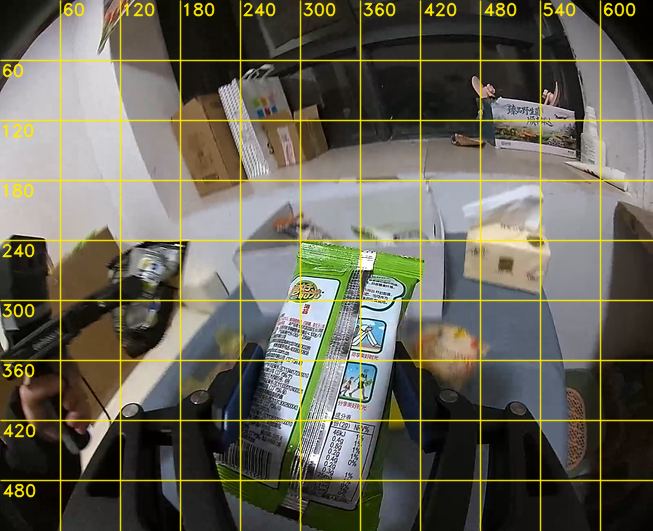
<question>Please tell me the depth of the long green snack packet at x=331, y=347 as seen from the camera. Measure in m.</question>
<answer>0.104</answer>
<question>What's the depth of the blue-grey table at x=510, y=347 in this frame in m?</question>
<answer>0.234</answer>
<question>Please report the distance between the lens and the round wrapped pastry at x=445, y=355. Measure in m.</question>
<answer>0.235</answer>
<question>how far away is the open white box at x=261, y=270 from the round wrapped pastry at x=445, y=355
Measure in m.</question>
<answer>0.263</answer>
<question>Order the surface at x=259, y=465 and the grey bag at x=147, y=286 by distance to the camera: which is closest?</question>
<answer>surface at x=259, y=465</answer>
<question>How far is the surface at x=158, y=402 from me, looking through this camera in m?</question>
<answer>0.308</answer>
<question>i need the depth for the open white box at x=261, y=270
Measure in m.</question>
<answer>0.350</answer>
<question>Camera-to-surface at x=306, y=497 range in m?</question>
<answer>0.067</answer>
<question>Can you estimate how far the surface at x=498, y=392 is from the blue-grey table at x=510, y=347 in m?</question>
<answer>0.065</answer>
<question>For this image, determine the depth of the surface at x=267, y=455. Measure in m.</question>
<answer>0.077</answer>
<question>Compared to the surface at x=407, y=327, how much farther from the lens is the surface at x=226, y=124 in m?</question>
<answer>0.439</answer>
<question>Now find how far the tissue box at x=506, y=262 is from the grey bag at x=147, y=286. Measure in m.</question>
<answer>0.420</answer>
